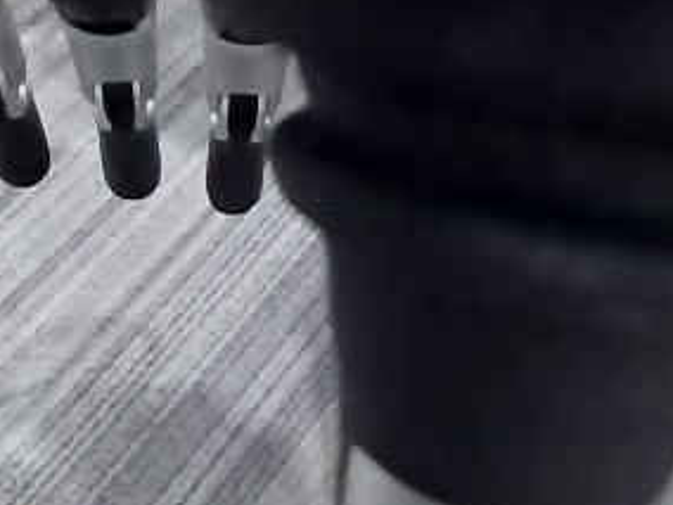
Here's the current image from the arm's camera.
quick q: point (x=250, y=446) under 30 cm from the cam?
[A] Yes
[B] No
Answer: B
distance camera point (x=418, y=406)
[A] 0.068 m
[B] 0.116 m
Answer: A
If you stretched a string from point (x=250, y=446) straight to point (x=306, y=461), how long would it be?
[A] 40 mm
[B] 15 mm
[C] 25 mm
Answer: A
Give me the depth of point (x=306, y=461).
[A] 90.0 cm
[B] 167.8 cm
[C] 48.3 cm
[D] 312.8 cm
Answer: C
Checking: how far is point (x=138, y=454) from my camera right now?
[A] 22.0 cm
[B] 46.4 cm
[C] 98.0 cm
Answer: B
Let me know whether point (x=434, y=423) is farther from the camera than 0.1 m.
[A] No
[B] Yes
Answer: A
